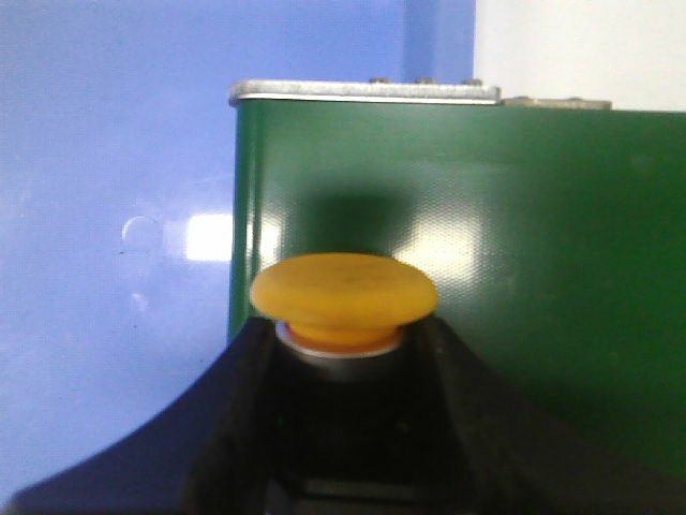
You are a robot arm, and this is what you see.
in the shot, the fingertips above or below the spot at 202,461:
Above.
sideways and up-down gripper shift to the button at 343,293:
Right: 0.0 cm, up: 2.2 cm.
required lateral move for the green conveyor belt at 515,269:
Right.
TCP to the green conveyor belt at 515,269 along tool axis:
3.7 cm.
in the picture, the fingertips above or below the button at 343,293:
Below.
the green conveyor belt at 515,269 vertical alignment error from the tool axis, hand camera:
Up: 1.1 cm.
